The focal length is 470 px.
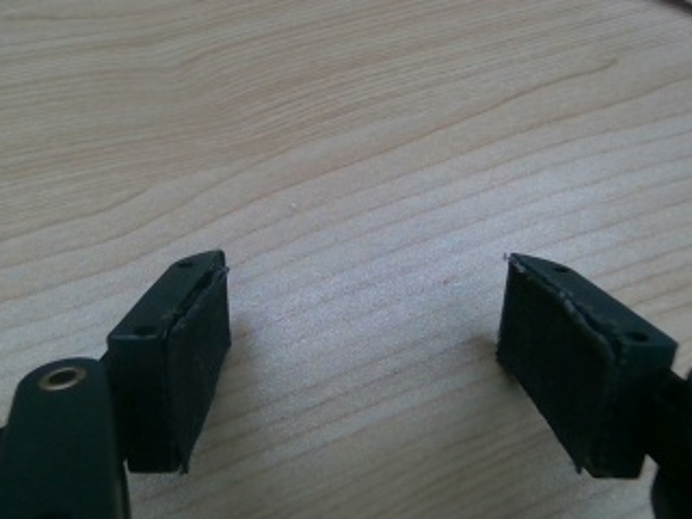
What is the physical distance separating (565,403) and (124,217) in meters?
0.109

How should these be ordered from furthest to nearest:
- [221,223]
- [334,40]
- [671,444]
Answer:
[334,40] → [221,223] → [671,444]

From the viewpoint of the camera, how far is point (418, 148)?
138 millimetres

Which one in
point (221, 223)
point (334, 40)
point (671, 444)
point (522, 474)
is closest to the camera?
point (671, 444)

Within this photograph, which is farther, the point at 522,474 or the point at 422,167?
the point at 422,167

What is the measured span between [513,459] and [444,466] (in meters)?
0.014

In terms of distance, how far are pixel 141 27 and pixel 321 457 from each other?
155 mm

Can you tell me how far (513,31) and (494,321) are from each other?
113 millimetres

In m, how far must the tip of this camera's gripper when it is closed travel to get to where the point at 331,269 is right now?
0.009

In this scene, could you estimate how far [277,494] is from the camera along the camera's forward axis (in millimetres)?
91

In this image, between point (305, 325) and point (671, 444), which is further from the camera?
point (305, 325)

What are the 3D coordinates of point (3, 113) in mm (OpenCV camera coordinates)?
(-105, -45, 138)

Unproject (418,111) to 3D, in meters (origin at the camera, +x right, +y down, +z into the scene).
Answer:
(0.022, -0.046, 0.146)

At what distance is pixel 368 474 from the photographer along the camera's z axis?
9.3 cm

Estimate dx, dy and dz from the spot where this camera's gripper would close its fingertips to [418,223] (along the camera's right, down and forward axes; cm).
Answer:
(1.5, -1.7, 1.1)

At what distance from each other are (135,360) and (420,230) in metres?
0.083

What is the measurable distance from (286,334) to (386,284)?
0.027 metres

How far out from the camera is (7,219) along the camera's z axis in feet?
0.389

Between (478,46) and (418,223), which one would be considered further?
(478,46)

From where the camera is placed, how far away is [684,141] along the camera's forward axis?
5.67 inches

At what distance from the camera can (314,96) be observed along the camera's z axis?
147 mm

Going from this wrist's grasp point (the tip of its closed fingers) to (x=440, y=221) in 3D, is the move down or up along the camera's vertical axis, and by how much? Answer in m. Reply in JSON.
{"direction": "up", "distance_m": 0.018}

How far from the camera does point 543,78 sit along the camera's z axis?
0.156 metres

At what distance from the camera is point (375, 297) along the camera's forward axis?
113mm

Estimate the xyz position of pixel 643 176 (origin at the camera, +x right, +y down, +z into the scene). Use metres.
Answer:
(0.084, -0.024, 0.136)

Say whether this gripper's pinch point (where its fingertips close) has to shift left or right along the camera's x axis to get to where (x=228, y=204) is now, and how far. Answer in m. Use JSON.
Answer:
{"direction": "left", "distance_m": 0.035}

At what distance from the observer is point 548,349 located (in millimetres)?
81
